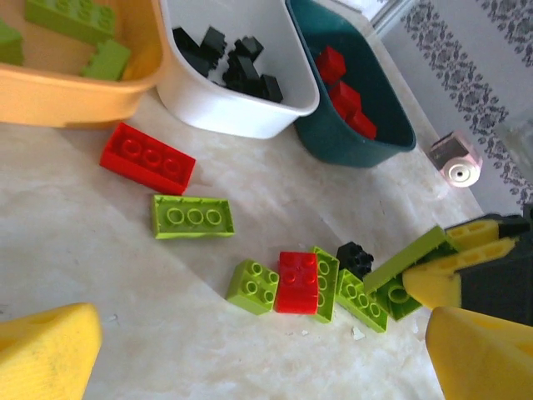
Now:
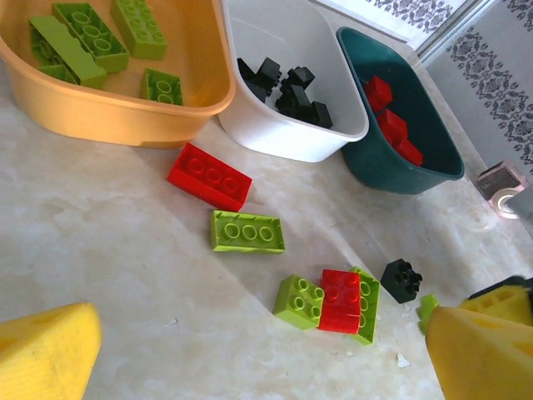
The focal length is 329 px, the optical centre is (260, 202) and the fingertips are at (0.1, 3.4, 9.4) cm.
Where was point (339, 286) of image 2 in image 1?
[297, 268]
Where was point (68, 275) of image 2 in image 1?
out of view
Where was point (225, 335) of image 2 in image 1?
[171, 326]
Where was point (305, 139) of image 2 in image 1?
[253, 114]
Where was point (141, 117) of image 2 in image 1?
[63, 95]
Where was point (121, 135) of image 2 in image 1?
[41, 116]
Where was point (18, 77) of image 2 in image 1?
out of view
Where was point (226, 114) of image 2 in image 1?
[165, 89]
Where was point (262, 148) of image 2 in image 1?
[208, 126]
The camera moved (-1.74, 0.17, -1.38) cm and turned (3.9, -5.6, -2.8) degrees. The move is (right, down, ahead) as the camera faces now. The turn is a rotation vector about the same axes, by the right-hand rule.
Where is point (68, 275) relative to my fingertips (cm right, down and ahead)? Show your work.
In image 1: out of view, so can't triangulate
Estimated depth ≈ 20.3 cm
Right of the camera ≈ -12.0 cm
Down from the camera ≈ 4.5 cm
From the fingertips = (right, down, depth) - fingertips = (-12.0, 4.5, 20.3) - (0.1, 3.4, 9.4) = (-12.1, 1.1, 10.9) cm
Between the fingers? no
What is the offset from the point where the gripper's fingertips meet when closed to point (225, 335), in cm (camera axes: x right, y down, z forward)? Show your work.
In image 1: (171, 326)
Lens distortion: small
With the camera's turn undone = (171, 326) rotated by (-3.9, 5.6, 2.8) degrees = (196, 345)
Parallax in x = 196 - 225 = -29 px
Pixels from centre = 196 - 260 = -64 px
Depth = (focal length * move right - pixels from centre * move ahead) / parallax = (329 * (-1.74) - (-64) * (-1.38)) / (-29) = (-572.46 - 88.32) / (-29) = -660.78 / (-29) = 22.8 cm
Right of the camera = (x - centre x) * depth / focal length = (225 - 260) * 22.8 / 329 = -2.4 cm
Down from the camera = (y - centre y) * depth / focal length = (335 - 202) * 22.8 / 329 = 9.2 cm
From the fingertips = (right, down, depth) - fingertips = (-2.4, 9.2, 22.8) - (0.1, 3.4, 9.4) = (-2.5, 5.8, 13.4) cm
Between the fingers? no
